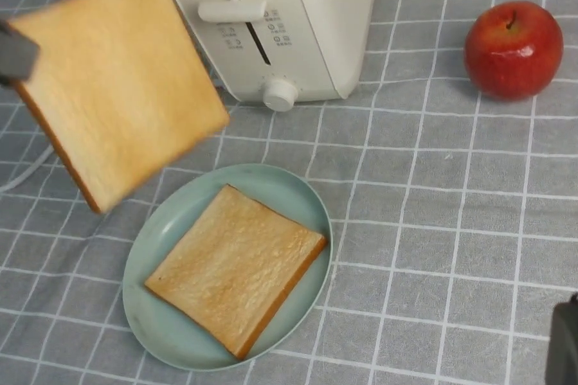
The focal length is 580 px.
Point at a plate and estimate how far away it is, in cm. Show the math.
Location: (172, 337)
Endpoints: (137, 339), (318, 194)
Size in pixels = sqrt((318 - 137)^2 + (339 - 194)^2) = 232 px
True size: about 18.9 cm
Depth = focal length * true size / size in pixels = 580 * 18.9 / 232 = 47.2 cm
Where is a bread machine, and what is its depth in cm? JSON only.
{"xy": [278, 14], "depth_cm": 45.2}
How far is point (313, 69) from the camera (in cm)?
50.5
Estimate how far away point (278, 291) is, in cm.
46.1
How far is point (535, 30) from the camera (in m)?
0.464
